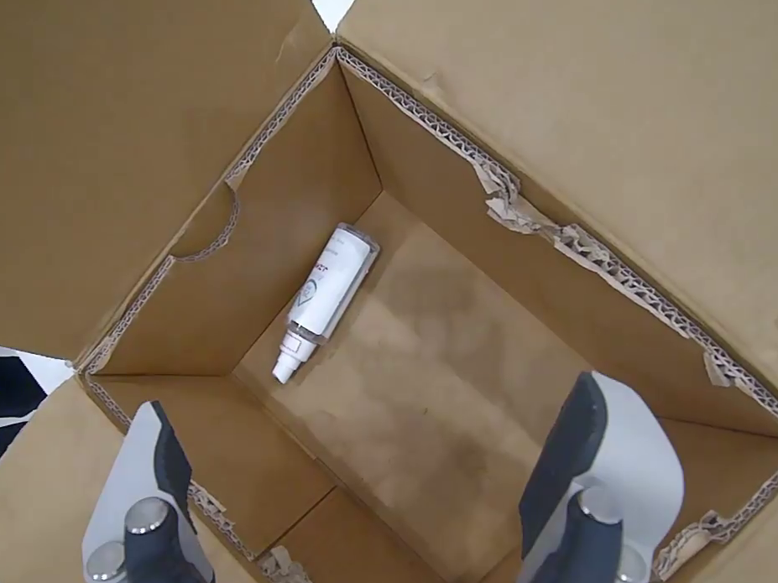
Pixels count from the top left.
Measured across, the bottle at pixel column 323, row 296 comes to 4 cm.
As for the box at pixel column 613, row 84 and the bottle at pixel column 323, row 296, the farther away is the bottle.
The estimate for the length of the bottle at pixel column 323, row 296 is 14 cm.
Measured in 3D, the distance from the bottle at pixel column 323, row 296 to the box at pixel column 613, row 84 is 23 cm.
